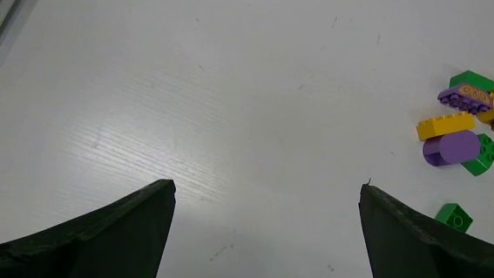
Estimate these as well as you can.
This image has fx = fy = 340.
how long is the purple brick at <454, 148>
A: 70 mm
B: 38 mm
A

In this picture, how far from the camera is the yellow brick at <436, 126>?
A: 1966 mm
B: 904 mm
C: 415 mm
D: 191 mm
C

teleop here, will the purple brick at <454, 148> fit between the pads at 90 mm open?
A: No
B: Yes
B

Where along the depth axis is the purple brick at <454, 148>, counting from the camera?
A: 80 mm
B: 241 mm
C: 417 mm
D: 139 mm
C

